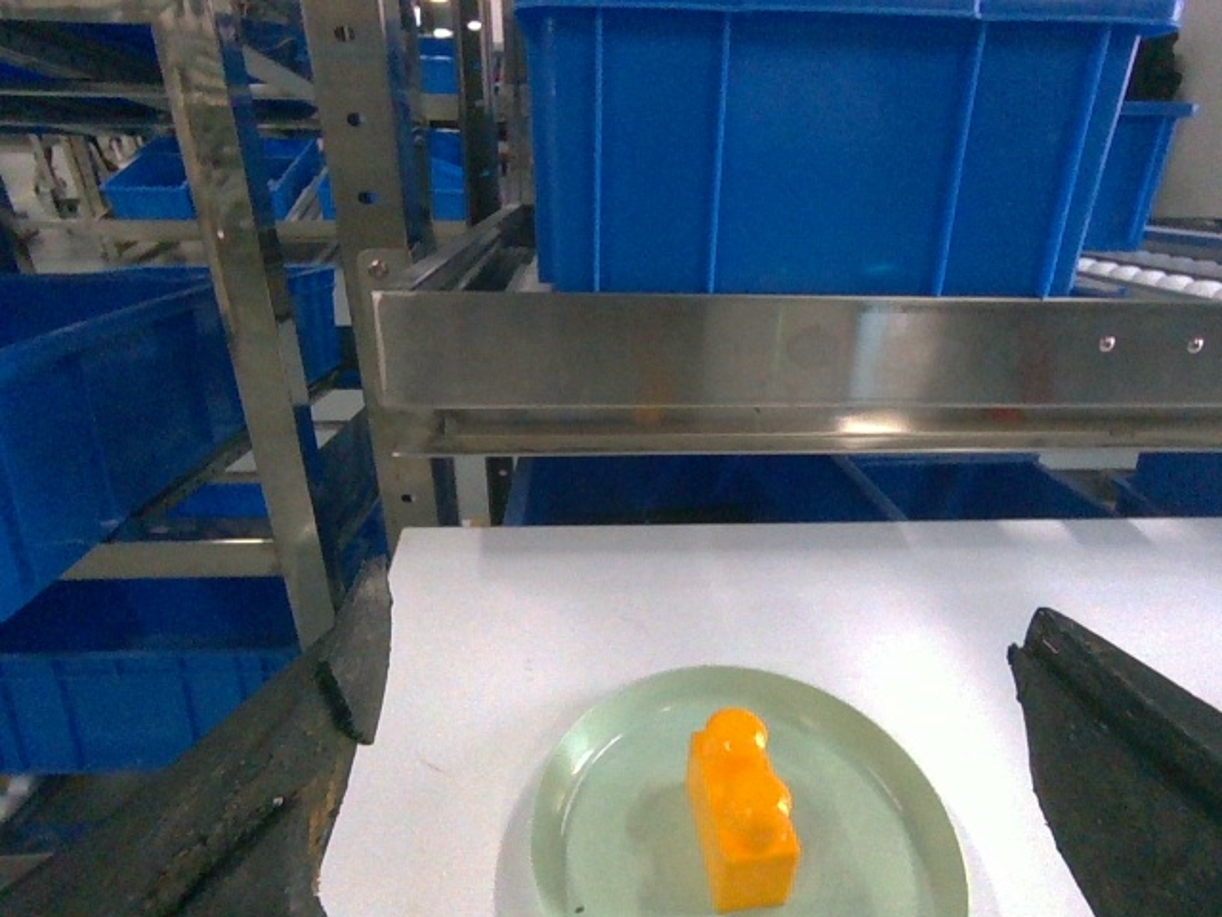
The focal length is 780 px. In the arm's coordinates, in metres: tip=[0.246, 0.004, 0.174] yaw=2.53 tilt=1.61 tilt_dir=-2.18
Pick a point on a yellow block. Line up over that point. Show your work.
Yellow block: at (743, 812)
Going straight down, the gripper lands: below the image
Error right in the image ≈ 0.038 m
Error up in the image ≈ 0.124 m
Image right, in the arm's axes = (cos(yaw), sin(yaw)) = (cos(2.53), sin(2.53)) = (-0.819, 0.574)
Image up, in the arm's axes = (-sin(yaw), cos(yaw)) = (-0.574, -0.819)
Move = error right × image right + error up × image up = 0.038 × (-0.819, 0.574) + 0.124 × (-0.574, -0.819) = (-0.102, -0.080) m
Target = tip + move = (0.246, 0.004) + (-0.102, -0.080) = (0.144, -0.076) m
Distance to move = √((-0.102)² + (-0.080)²) = 0.130 m
Lined up to begin with (within 0.02 m)? 0.130 ≥ 0.02, so no
